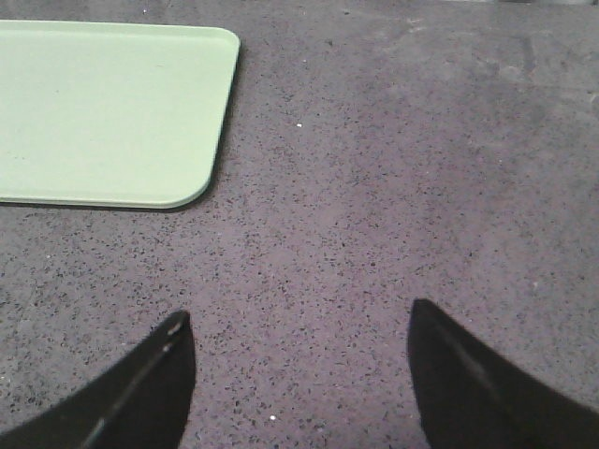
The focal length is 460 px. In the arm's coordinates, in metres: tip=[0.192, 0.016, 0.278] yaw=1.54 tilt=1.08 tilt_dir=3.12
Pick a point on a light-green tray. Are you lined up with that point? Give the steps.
Light-green tray: pixel (104, 107)
Spot straight below the gripper: below the image
Gap right in the image ≈ -0.193 m
Gap up in the image ≈ 0.318 m
Image right, in the arm's axes = (cos(yaw), sin(yaw)) = (cos(1.54), sin(1.54)) = (0.031, 1.000)
Image up, in the arm's axes = (-sin(yaw), cos(yaw)) = (-1.000, 0.031)
Move = gap right * image right + gap up * image up = -0.193 * (0.031, 1.000) + 0.318 * (-1.000, 0.031) = (-0.324, -0.183) m
Goal = tip + move = (0.192, 0.016) + (-0.324, -0.183) = (-0.132, -0.167) m
Length of the move = sqrt((-0.324)^2 + (-0.183)^2) = 0.372 m
Lined up (within 0.02 m)? 0.372 >= 0.02, so no
